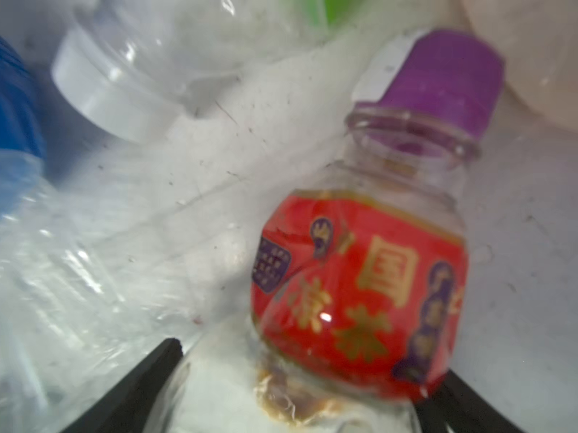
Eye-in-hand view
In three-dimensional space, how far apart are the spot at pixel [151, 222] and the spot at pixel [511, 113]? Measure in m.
0.143 m or so.

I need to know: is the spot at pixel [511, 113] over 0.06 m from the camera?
yes

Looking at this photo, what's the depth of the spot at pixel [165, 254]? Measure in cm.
Close to 11.6 cm.

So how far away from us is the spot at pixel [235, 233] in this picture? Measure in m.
Looks like 0.105 m.

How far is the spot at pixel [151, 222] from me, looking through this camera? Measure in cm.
11.4 cm, roughly.

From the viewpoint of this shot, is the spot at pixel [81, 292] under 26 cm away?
yes

